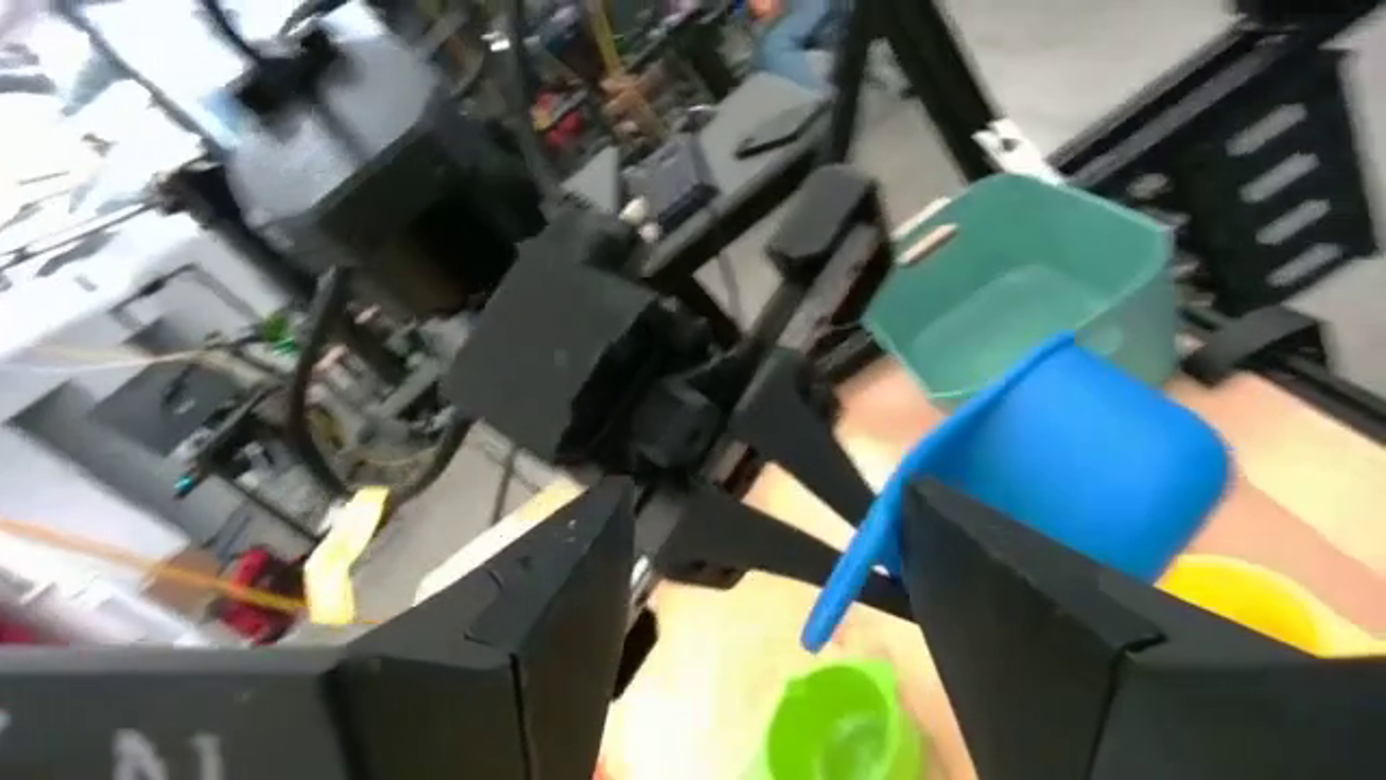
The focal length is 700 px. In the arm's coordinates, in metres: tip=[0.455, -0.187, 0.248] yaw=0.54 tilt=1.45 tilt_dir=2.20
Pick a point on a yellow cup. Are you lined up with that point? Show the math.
Yellow cup: pixel (1228, 586)
Spot straight below the gripper: (826, 589)
Error right in the picture ≈ 0.080 m
Error up in the picture ≈ 0.107 m
Picture right, in the arm's axes = (cos(yaw), sin(yaw)) = (cos(0.54), sin(0.54)) = (0.858, 0.514)
Picture up, in the arm's axes = (-sin(yaw), cos(yaw)) = (-0.514, 0.858)
Move = error right × picture right + error up × picture up = 0.080 × (0.858, 0.514) + 0.107 × (-0.514, 0.858) = (0.014, 0.133) m
Goal = tip + move = (0.455, -0.187) + (0.014, 0.133) = (0.469, -0.054) m
Length of the move = √(0.014² + 0.133²) = 0.134 m
Lined up (within 0.02 m)? 0.134 ≥ 0.02, so no
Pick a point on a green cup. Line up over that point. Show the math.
Green cup: pixel (845, 735)
Spot straight below the gripper: (826, 589)
Error right in the picture ≈ -0.096 m, after correcting for the viewing angle (in raw pixels, the point is right of the landing spot)
Error up in the picture ≈ 0.138 m, after correcting for the viewing angle (in raw pixels, the point is below the landing spot)
Picture right, in the arm's axes = (cos(yaw), sin(yaw)) = (cos(0.54), sin(0.54)) = (0.858, 0.514)
Picture up, in the arm's axes = (-sin(yaw), cos(yaw)) = (-0.514, 0.858)
Move = error right × picture right + error up × picture up = -0.096 × (0.858, 0.514) + 0.138 × (-0.514, 0.858) = (-0.153, 0.069) m
Goal = tip + move = (0.455, -0.187) + (-0.153, 0.069) = (0.302, -0.118) m
Length of the move = √((-0.153)² + 0.069²) = 0.168 m
Lined up before moving (within 0.02 m)? 0.168 ≥ 0.02, so no
